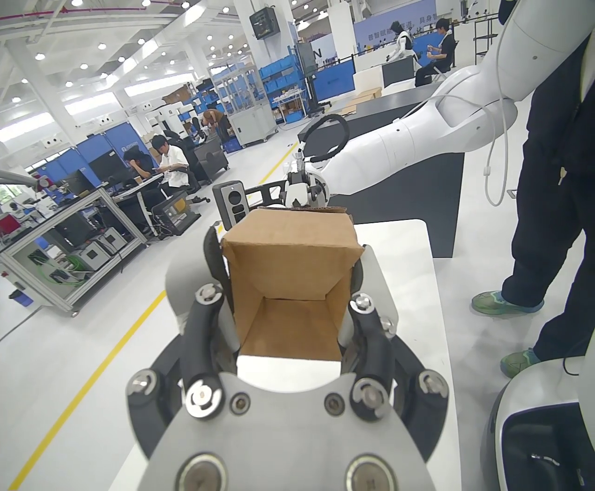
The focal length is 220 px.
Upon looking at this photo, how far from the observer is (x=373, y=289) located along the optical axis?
98 millimetres

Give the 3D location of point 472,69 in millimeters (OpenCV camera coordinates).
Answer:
(279, -273, 309)

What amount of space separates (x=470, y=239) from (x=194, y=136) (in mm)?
4871

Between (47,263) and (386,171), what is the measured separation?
3.170m

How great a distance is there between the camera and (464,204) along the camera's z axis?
5.396 ft

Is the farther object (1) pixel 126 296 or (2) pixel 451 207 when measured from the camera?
(1) pixel 126 296

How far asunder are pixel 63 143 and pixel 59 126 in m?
0.351

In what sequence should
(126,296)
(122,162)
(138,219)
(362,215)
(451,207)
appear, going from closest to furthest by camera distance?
1. (451,207)
2. (362,215)
3. (126,296)
4. (122,162)
5. (138,219)

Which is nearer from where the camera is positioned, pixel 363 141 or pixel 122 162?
pixel 363 141

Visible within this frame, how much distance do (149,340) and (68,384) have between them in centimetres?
72.1

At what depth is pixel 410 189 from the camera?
1.138 m

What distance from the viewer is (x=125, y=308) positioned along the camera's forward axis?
200.9 cm

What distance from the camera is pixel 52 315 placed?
238.8cm

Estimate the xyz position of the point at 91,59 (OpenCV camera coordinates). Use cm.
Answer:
(-461.6, -436.6, 459.4)

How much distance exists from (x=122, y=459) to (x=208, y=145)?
4.385 m

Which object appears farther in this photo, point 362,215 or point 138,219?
point 138,219

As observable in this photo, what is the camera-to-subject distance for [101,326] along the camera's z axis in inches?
76.03

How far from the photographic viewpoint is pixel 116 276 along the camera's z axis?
2568 mm

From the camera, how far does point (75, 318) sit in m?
2.168

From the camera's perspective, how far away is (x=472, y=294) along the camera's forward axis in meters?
1.133

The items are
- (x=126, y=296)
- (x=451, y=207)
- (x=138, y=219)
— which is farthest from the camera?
(x=138, y=219)

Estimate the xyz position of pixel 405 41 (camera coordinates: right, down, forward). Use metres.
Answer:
(1.862, -3.358, 3.357)

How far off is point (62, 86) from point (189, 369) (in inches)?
308.21
